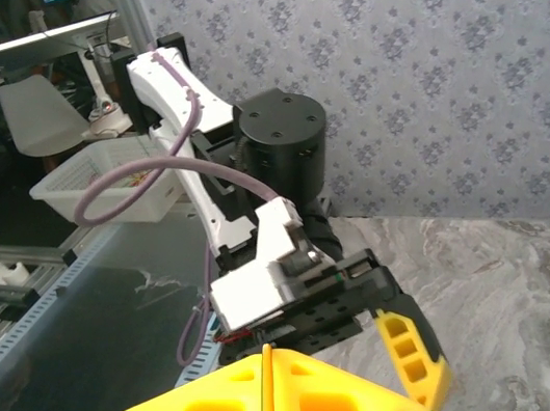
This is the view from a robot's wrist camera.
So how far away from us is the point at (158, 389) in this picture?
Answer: 55.1 centimetres.
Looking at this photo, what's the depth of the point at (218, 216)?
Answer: 51.8 centimetres.
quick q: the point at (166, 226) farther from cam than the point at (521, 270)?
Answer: Yes.
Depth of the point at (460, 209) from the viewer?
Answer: 77.1 centimetres.
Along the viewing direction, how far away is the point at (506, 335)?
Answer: 51.0 centimetres.
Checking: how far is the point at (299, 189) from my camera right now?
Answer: 27.2 centimetres.
